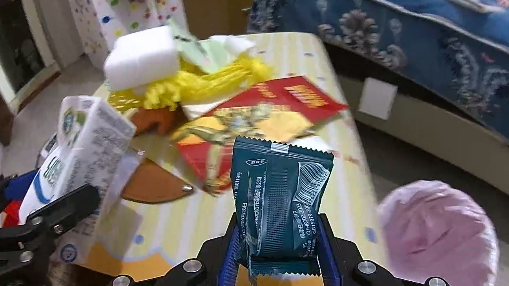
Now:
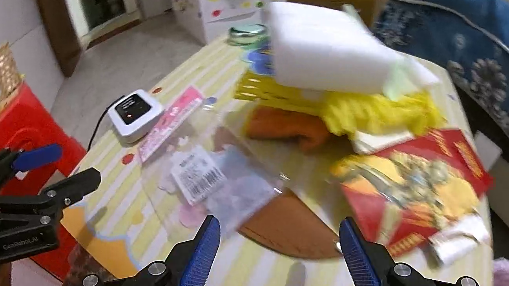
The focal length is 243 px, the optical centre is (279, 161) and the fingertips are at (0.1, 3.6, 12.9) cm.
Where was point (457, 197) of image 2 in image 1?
[281, 126]
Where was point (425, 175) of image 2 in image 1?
[245, 118]
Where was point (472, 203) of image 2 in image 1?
[303, 127]
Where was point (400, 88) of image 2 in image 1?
[222, 62]
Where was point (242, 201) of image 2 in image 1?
[120, 176]
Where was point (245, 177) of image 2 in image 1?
[122, 160]
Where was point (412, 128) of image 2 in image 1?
[242, 88]
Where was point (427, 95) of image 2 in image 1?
[250, 60]
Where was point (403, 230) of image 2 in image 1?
[226, 162]
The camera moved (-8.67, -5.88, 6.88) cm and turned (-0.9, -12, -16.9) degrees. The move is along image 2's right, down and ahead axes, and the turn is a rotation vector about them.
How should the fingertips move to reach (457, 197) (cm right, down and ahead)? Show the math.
Same point in image 1: (281, 126)
Lens distortion: too large to triangulate
Depth ≈ 16.0 cm
Right of the camera ≈ 14.7 cm
Down from the camera ≈ 3.0 cm
From the fingertips = (right, down, depth) − fingertips = (14.7, 3.0, 16.0) − (0.1, 3.6, 12.9) = (14.6, -0.6, 3.1) cm
Between the fingers? no
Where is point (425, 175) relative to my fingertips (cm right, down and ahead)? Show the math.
Same point in image 1: (245, 118)
Lens distortion: too large to triangulate
Depth ≈ 16.9 cm
Right of the camera ≈ 11.7 cm
Down from the camera ≈ 1.1 cm
From the fingertips = (right, down, depth) − fingertips = (11.7, 1.1, 16.9) − (0.1, 3.6, 12.9) = (11.6, -2.5, 4.0) cm
Between the fingers? no
